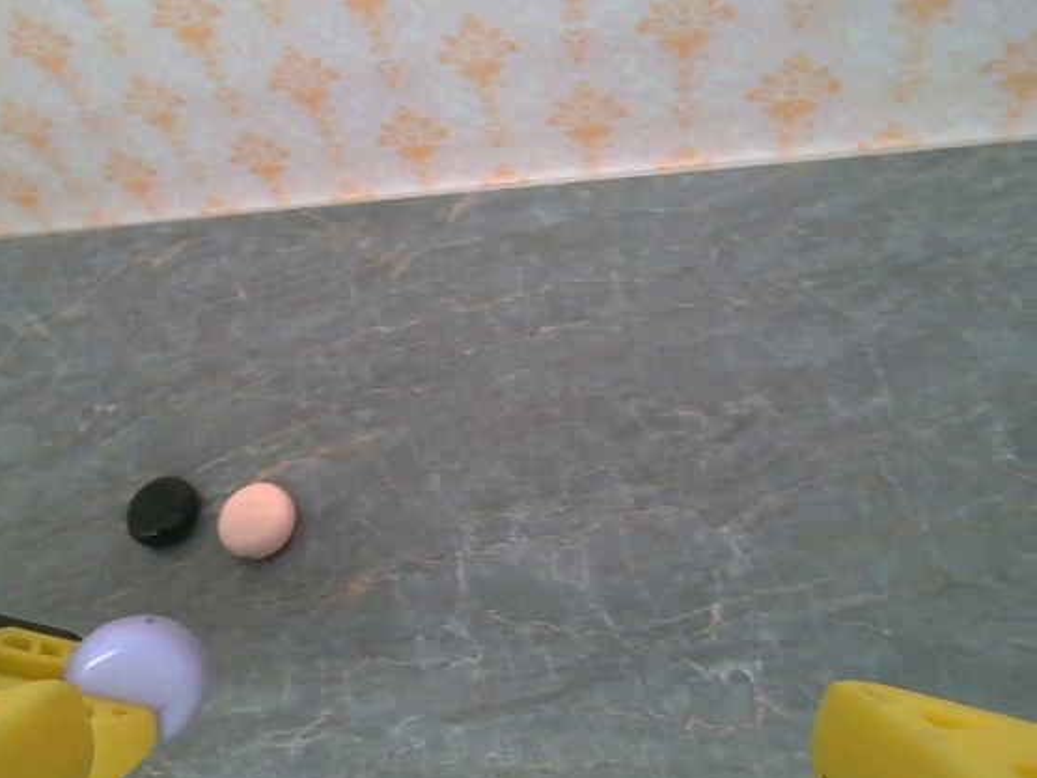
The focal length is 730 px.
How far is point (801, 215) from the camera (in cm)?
49.1
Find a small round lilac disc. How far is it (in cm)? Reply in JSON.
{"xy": [144, 659], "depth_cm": 25.4}
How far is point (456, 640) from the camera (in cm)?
39.2
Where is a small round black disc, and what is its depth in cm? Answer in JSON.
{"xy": [165, 510], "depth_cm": 47.1}
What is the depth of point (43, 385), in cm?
60.6
